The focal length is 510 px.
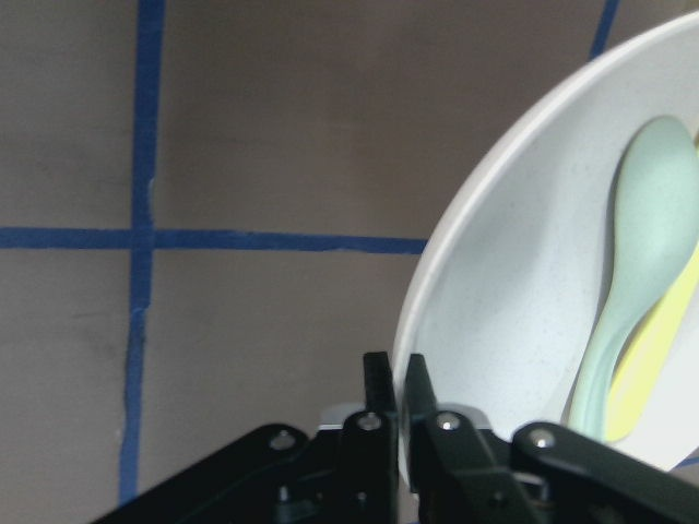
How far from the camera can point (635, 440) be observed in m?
0.225

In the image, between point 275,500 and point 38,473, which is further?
point 38,473

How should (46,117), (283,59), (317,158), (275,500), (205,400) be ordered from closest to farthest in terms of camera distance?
(275,500)
(46,117)
(283,59)
(317,158)
(205,400)

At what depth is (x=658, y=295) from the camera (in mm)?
188

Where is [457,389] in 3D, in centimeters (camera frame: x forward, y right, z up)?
(18.0, 3.5, -4.5)

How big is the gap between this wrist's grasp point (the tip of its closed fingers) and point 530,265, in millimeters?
60

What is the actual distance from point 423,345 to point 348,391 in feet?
0.568

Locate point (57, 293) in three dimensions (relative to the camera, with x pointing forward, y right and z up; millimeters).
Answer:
(237, -140, -15)

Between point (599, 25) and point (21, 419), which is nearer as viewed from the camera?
point (21, 419)

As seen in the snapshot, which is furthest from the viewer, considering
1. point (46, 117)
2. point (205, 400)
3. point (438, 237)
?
point (205, 400)

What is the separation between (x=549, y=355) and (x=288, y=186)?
14.6 centimetres

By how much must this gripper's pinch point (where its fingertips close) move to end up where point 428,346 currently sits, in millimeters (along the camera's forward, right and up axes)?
(7, 11, 11)

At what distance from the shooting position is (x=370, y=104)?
10.19 inches

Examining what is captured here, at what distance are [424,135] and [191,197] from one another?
0.125 metres

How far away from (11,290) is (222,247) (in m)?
0.094

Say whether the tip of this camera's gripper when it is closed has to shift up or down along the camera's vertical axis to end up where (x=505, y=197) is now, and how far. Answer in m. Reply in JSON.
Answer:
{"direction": "up", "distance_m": 0.057}

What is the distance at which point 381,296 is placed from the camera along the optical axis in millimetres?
307

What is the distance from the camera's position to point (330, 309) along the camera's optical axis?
0.297 m

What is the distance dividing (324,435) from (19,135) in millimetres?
187

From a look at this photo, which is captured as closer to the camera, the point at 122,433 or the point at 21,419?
the point at 21,419

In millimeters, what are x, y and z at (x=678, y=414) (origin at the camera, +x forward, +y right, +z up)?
(224, 141, -68)

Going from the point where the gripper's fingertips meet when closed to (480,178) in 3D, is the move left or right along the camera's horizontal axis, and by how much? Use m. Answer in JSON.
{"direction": "right", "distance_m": 0.020}

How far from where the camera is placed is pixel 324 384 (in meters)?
0.316

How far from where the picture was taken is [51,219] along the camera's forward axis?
22.4 centimetres

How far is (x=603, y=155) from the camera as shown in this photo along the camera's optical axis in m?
0.160

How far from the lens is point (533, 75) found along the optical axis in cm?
28.8

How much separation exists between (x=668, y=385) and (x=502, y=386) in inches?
3.42
